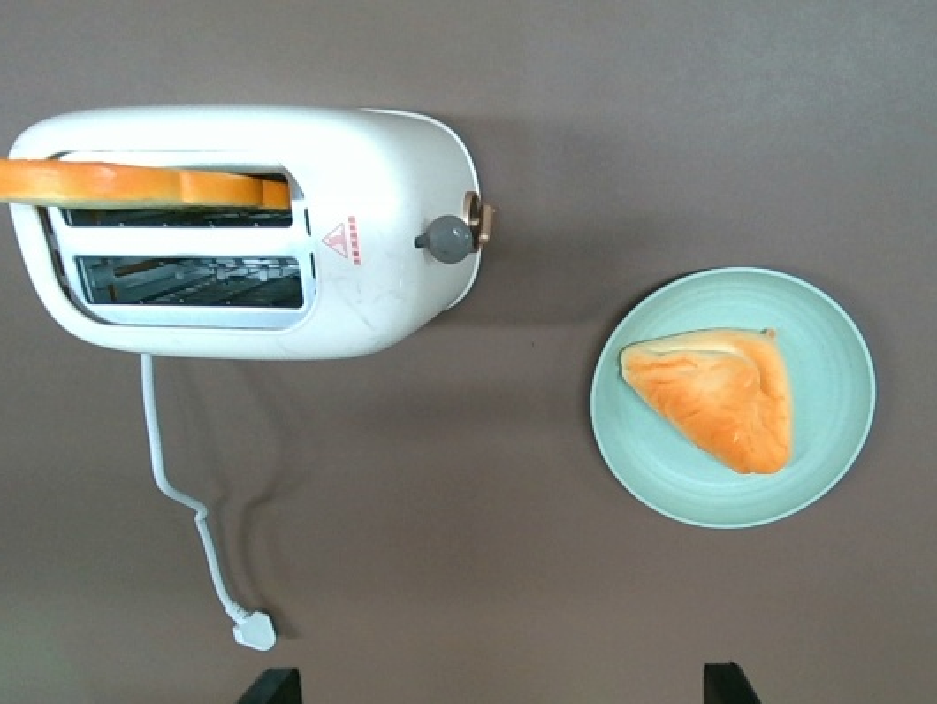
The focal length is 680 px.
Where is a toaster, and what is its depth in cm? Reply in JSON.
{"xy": [342, 273], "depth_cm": 34.5}
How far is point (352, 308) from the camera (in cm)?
35.1
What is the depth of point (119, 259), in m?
0.394
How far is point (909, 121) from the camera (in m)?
0.427
